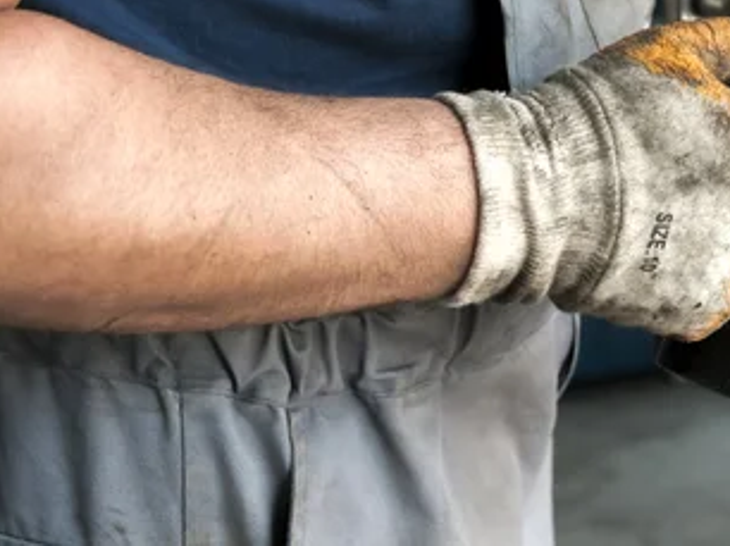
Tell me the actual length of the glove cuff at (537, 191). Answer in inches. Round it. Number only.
4
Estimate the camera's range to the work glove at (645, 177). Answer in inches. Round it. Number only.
46
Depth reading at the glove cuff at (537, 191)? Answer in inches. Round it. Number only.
45
